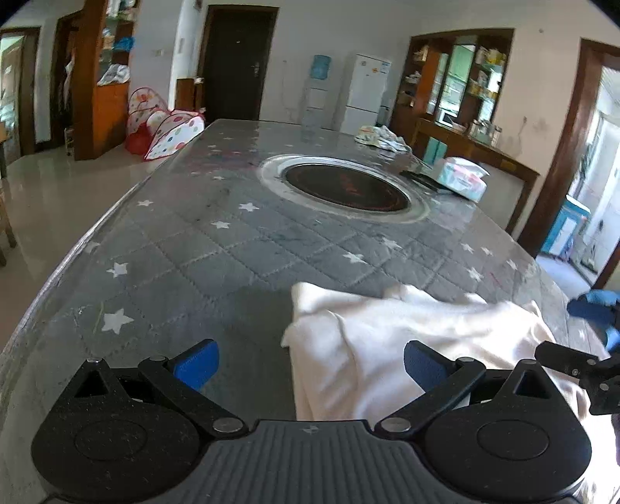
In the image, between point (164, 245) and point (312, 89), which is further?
point (312, 89)

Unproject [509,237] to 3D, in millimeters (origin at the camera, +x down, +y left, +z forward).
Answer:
(-71, -403, 485)

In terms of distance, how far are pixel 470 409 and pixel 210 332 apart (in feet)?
0.57

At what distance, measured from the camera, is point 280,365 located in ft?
0.59

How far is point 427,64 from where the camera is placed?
305.5cm

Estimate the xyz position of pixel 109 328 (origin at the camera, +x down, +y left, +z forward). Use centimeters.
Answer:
(4.1, 14.8, 16.9)

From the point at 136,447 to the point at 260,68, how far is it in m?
4.64

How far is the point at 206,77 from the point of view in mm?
3399

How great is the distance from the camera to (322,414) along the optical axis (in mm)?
141

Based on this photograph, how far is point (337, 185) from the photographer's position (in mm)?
485

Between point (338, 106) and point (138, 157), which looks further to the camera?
point (338, 106)

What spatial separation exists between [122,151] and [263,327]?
3465mm

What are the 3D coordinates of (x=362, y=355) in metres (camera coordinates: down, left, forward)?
(0.052, -0.031, 0.171)

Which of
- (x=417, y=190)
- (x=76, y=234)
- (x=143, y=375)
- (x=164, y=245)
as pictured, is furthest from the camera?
(x=76, y=234)

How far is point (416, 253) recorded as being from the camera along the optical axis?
337 millimetres

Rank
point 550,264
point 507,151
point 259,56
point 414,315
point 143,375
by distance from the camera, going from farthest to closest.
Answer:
point 259,56 → point 550,264 → point 507,151 → point 414,315 → point 143,375

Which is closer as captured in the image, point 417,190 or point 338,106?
point 417,190

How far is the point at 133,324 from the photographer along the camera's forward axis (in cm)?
17.8

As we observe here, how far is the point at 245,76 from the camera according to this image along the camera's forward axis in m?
3.50

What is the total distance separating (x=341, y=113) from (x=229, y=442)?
433.9 centimetres

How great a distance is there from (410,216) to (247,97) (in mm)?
4289

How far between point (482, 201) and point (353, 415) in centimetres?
276.0

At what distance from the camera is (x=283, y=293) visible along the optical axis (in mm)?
237
